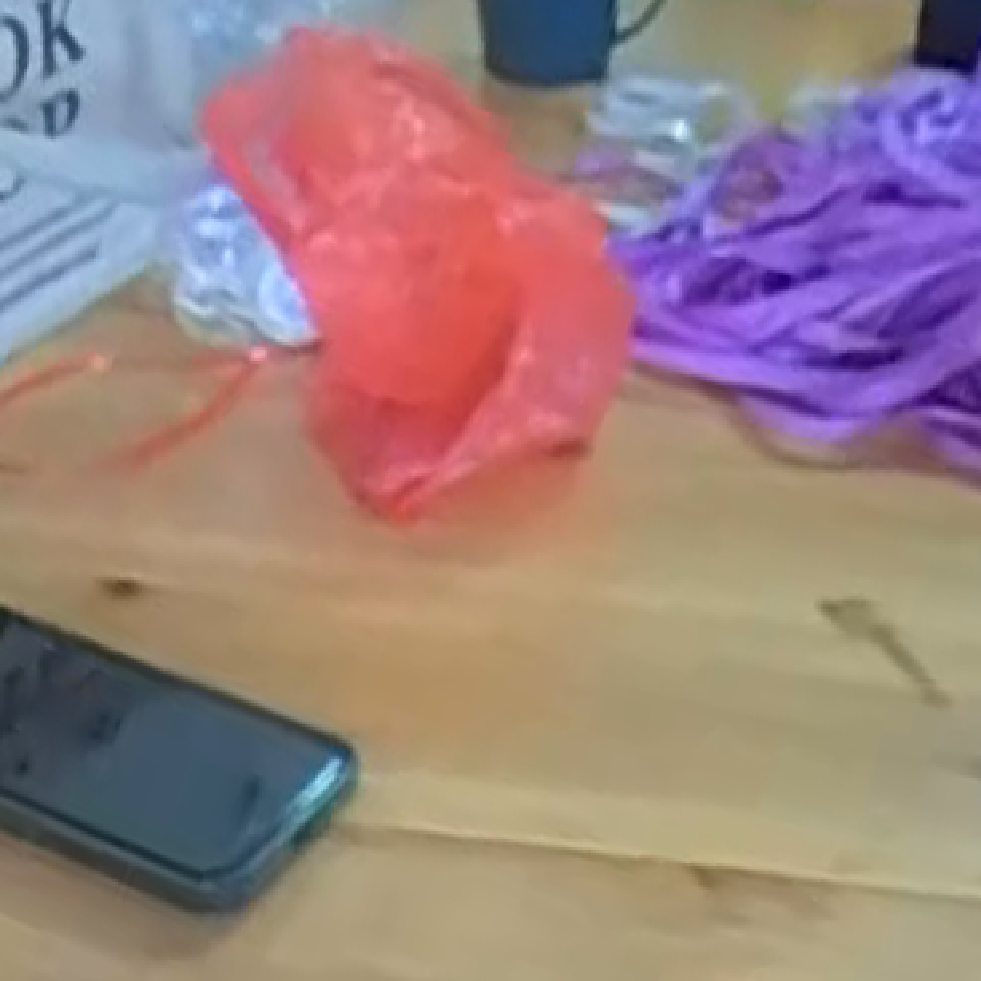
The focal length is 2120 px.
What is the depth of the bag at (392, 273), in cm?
75.1
